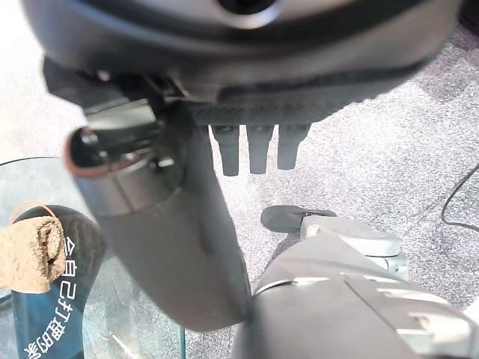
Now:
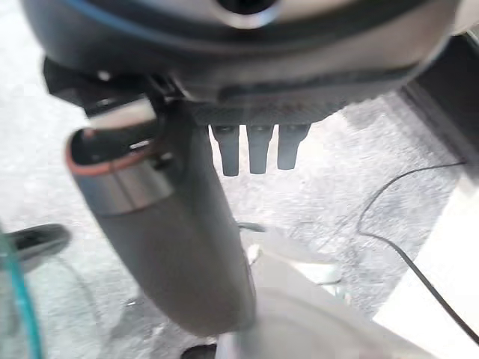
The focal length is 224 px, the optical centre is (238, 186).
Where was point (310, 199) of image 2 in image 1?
[387, 183]
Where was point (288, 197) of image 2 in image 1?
[361, 183]
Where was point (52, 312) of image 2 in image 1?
hidden
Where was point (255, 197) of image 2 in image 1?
[326, 185]
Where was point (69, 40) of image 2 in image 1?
on the gripper
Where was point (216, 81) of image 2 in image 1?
on the gripper
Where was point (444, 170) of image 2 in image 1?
out of view
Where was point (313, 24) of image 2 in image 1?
on the gripper
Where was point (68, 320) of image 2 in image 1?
hidden
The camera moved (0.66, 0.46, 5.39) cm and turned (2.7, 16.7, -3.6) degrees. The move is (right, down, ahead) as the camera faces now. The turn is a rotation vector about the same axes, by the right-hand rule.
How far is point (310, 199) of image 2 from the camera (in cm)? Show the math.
Same point in image 1: (387, 183)
Lens distortion: small
Corrected for the turn = (387, 183) rotated by (-2.7, -16.7, 3.6) degrees = (306, 200)
Disparity in x = 306 - 310 = -4 px, too small to triangulate
Estimated depth: about 52.7 cm
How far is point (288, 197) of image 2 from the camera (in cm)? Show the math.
Same point in image 1: (361, 183)
Lens distortion: small
Corrected for the turn = (361, 183) rotated by (-2.7, -16.7, 3.6) degrees = (286, 198)
Disparity in x = 286 - 288 = -2 px, too small to triangulate
Estimated depth: about 52.5 cm
